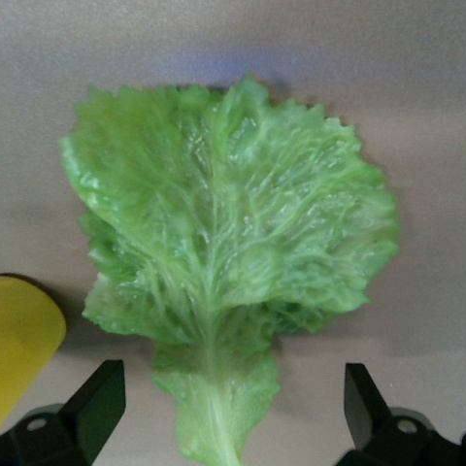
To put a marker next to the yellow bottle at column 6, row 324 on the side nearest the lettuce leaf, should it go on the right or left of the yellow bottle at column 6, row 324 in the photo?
right
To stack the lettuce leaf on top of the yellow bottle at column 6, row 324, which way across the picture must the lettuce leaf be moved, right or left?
left
